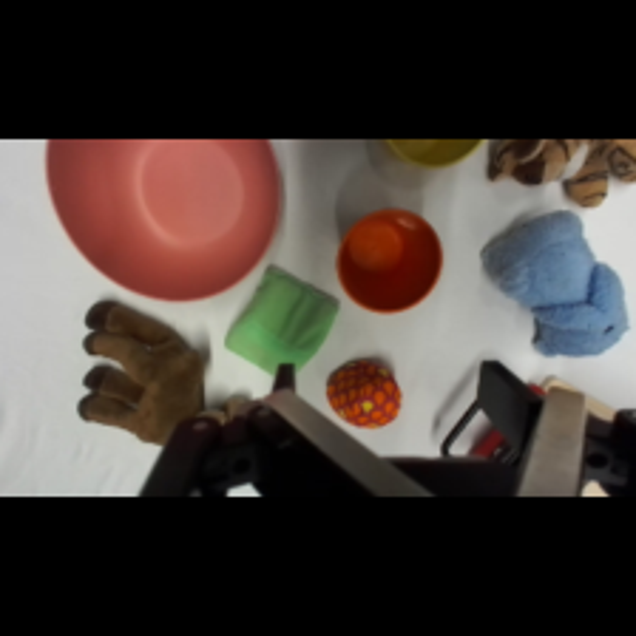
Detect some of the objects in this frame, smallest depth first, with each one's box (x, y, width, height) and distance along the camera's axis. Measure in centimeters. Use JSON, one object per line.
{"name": "tiger striped plush toy", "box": [488, 139, 148, 68], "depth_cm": 26.6}
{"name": "blue plush toy", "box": [483, 213, 144, 145], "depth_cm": 29.0}
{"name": "brown plush toy", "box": [80, 304, 124, 142], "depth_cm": 32.1}
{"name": "green cloth bag", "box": [227, 267, 111, 108], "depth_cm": 32.1}
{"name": "pink bowl", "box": [48, 139, 233, 162], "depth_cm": 32.3}
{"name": "orange textured ball", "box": [327, 361, 76, 68], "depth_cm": 32.9}
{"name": "orange cup", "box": [338, 210, 105, 105], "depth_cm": 33.6}

